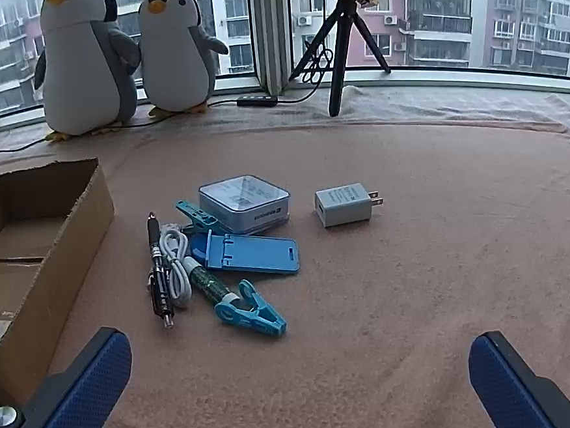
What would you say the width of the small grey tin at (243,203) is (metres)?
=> 0.076 m.
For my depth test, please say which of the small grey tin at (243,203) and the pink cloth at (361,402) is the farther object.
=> The small grey tin.
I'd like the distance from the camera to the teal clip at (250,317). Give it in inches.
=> 10.8 in.
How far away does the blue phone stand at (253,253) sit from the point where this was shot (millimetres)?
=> 333 mm.
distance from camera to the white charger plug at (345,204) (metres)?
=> 0.368 m.
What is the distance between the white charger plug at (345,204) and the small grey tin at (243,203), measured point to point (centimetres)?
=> 9.3 cm.
